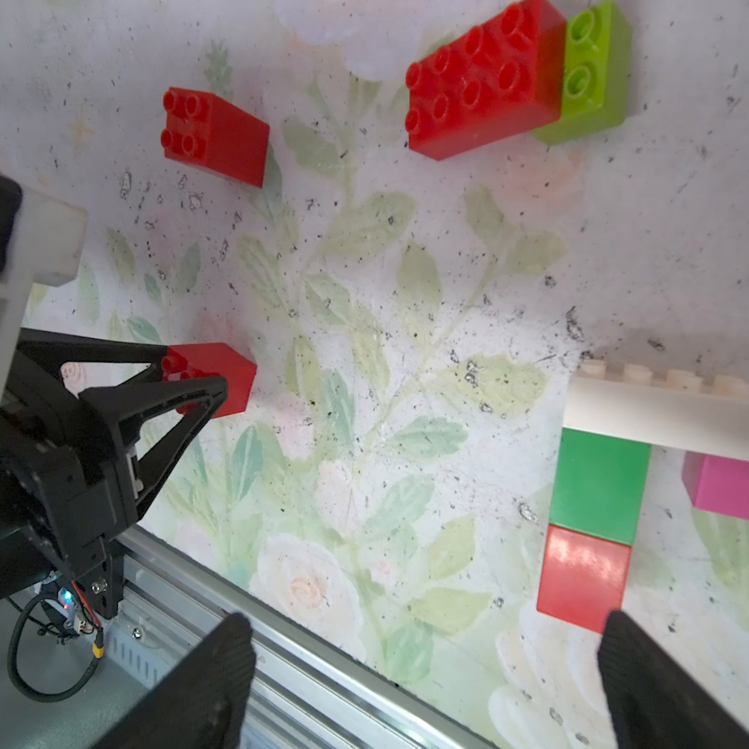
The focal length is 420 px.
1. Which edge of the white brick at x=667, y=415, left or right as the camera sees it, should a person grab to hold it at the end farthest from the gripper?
right
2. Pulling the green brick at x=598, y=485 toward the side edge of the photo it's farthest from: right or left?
left
